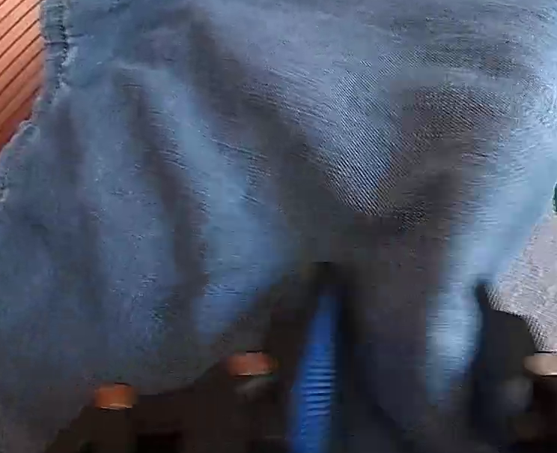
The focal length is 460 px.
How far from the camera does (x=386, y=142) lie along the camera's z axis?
5.56 inches

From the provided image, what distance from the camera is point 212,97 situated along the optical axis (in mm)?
188

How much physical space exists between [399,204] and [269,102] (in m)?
0.068

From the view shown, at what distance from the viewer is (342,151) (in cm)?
14.7

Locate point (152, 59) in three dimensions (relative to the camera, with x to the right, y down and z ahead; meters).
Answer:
(-0.066, -0.079, 0.219)

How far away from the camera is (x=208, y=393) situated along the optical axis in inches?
3.25

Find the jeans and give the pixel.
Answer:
(290, 113)

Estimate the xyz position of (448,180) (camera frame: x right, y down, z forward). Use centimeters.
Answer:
(4.6, -1.2, 12.3)

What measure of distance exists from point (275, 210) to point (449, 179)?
0.058 metres

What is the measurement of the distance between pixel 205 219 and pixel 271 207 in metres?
0.025

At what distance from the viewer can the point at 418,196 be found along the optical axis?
126 millimetres

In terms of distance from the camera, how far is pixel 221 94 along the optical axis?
0.610ft

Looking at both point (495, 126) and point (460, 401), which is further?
point (495, 126)

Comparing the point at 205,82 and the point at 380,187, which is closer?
the point at 380,187

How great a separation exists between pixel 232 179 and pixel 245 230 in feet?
0.072

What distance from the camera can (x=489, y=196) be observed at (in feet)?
0.382

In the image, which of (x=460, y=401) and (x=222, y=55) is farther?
(x=222, y=55)

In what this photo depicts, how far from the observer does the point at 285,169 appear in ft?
0.519
